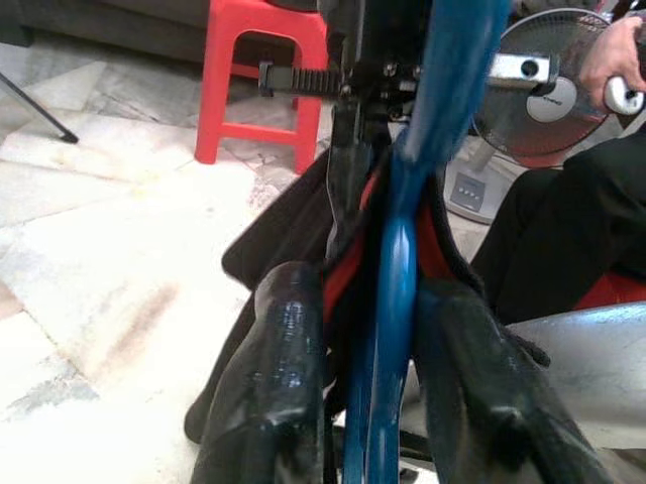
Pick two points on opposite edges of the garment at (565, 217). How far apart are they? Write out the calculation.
Physical size ≈ 18.9 cm
Endpoints: (547, 169), (591, 285)
Apparent size = √((591 − 547)² + (285 − 169)²) = 124 px
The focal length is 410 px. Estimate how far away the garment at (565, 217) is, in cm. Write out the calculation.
Depth = focal length × physical size ÷ apparent size = 410 × 18.9 ÷ 124 = 62.5 cm
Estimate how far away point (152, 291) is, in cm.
85.6
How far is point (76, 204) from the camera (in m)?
0.947
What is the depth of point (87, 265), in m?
0.859
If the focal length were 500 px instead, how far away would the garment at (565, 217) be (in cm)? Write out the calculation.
Depth = focal length × physical size ÷ apparent size = 500 × 18.9 ÷ 124 = 76.2 cm
